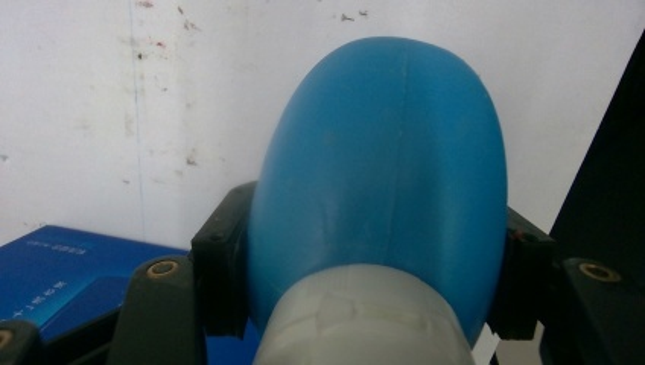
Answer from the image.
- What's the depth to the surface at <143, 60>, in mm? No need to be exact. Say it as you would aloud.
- Two hundred thirteen millimetres
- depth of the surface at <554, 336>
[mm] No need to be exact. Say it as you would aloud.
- Sixty-nine millimetres
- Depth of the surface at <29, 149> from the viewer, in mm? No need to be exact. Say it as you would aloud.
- Two hundred forty-six millimetres
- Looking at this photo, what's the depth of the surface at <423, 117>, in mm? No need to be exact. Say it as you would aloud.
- Seventy-seven millimetres
